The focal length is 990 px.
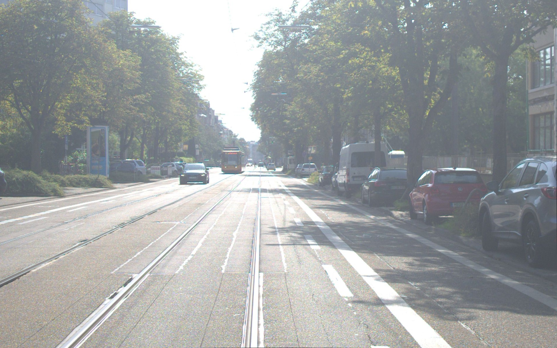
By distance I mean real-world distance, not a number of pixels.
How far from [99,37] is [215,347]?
47527 millimetres

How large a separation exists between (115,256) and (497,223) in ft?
21.6

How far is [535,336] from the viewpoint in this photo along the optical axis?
889cm

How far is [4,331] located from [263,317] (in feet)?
7.82

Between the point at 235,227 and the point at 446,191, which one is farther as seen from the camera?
the point at 446,191

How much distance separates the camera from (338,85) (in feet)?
167

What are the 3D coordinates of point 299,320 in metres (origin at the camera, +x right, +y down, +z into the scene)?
(0.21, 1.41, 9.44)

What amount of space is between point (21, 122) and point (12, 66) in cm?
717

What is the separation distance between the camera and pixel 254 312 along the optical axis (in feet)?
32.7

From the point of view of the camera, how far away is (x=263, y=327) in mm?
9041

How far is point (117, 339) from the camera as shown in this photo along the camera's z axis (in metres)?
8.34

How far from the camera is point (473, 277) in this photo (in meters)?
13.2

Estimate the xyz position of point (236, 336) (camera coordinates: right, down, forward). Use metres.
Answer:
(-0.35, 1.41, 8.52)

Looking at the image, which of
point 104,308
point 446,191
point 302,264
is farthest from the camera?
point 446,191

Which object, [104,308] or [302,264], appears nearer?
[104,308]

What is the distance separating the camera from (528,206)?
1536cm

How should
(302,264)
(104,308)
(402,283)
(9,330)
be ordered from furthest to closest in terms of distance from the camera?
(302,264) → (402,283) → (104,308) → (9,330)

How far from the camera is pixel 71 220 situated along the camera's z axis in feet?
77.5

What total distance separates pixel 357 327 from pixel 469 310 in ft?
6.01

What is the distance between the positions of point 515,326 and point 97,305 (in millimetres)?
4173

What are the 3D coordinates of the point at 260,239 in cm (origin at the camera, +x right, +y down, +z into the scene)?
(-31, 128, 1865)

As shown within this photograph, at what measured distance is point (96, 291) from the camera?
11225 millimetres

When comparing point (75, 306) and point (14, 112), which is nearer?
point (75, 306)
